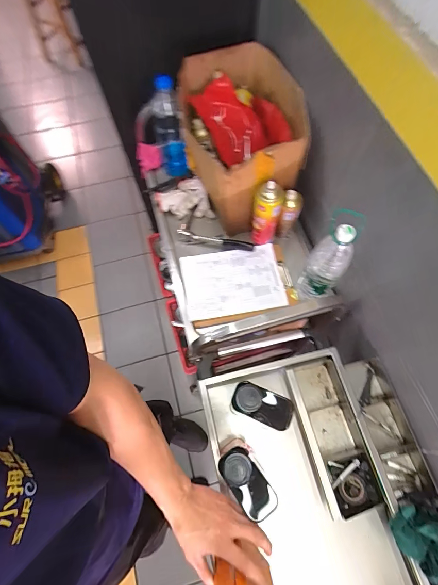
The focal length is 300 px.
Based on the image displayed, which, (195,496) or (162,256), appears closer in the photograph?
(195,496)

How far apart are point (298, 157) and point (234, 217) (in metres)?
0.25

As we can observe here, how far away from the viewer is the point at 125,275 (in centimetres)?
176.8

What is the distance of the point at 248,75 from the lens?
0.91 metres

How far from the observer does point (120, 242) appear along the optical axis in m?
1.95

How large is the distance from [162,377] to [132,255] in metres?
0.75

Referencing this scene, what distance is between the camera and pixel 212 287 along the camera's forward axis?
3.017 feet

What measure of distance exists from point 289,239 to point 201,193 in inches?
12.91

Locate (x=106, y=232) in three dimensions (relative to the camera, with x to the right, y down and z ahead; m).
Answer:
(-0.746, -0.398, 2.018)

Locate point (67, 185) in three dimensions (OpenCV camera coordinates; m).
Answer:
(-1.020, -0.719, 2.049)

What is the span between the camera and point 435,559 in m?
0.57

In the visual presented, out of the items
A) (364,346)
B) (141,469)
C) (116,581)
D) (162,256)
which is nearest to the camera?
(141,469)

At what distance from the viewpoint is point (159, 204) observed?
3.411 feet

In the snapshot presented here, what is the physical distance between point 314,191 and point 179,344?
2.881 ft

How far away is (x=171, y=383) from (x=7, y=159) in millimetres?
1302

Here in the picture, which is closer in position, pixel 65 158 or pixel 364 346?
pixel 364 346

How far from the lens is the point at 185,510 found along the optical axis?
0.49 m

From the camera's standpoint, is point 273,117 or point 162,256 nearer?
point 273,117

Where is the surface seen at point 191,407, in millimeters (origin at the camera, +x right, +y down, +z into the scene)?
(-131, 559, 1480)

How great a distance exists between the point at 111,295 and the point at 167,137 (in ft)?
3.20

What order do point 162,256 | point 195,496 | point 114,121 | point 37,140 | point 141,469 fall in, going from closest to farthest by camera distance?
point 141,469
point 195,496
point 162,256
point 114,121
point 37,140

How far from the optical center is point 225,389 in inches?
41.96

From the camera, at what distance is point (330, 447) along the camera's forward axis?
2.338 feet
